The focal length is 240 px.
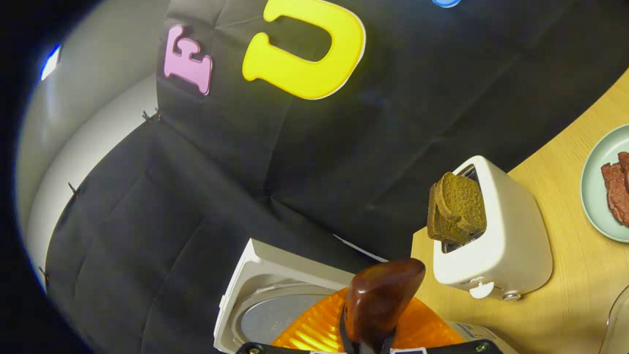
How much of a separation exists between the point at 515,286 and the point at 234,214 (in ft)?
3.30

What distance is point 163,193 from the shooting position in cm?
97.7

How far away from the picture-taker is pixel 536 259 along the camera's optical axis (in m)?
0.18

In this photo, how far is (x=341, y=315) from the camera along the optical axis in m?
0.10

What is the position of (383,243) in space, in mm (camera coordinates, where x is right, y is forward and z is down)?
(232, 763, 264)

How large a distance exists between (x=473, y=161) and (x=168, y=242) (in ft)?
3.82

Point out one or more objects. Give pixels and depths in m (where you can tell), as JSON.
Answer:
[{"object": "wooden spoon", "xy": [380, 300], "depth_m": 0.072}, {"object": "wooden table", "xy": [591, 271]}]

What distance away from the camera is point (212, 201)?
101.6cm

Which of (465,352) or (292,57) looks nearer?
(465,352)

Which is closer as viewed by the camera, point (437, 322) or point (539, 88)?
point (437, 322)

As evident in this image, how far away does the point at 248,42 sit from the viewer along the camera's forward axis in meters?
0.52

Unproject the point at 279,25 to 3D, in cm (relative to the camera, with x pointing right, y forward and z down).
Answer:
(-10.8, 45.2, -40.8)

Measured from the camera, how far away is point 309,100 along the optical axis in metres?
0.56

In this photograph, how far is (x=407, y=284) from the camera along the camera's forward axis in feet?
0.23

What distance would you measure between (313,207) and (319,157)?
230 millimetres

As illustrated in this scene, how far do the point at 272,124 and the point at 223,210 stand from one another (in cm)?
57.1

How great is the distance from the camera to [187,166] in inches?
39.95

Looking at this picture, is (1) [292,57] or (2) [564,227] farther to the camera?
(1) [292,57]
